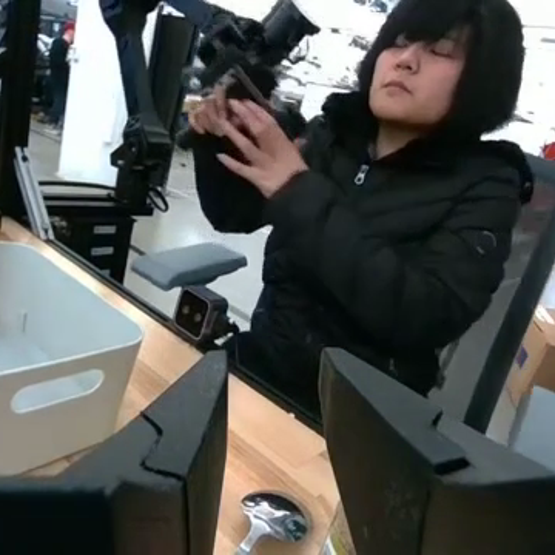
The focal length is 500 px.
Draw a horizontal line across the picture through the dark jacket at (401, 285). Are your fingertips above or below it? below
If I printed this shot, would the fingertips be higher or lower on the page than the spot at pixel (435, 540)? higher
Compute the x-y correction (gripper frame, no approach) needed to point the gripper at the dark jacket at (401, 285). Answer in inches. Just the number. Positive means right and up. [+6.5, -4.8]
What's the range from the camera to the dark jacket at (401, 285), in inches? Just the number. 20.1
